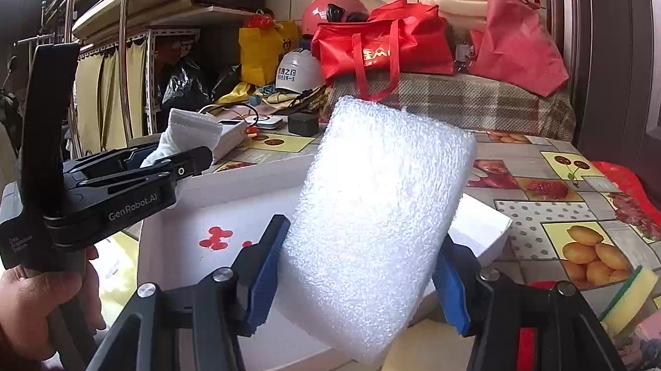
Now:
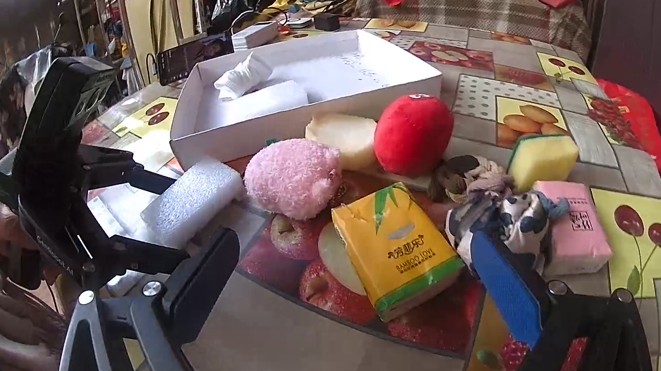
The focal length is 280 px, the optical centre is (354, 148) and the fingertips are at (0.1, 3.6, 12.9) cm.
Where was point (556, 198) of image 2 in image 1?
[658, 335]
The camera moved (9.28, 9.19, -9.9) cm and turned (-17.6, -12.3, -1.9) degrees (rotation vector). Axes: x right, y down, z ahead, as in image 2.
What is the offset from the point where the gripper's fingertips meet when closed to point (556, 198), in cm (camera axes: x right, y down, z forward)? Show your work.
Match in image 1: (658, 335)
Lens distortion: too large to triangulate
Estimated depth ≈ 15.5 cm
Right of the camera ≈ 14.0 cm
Down from the camera ≈ 3.5 cm
From the fingertips = (right, down, depth) − fingertips = (14.0, 3.5, 15.5) − (0.1, 3.6, 12.9) = (13.9, -0.1, 2.6) cm
Between the fingers? no
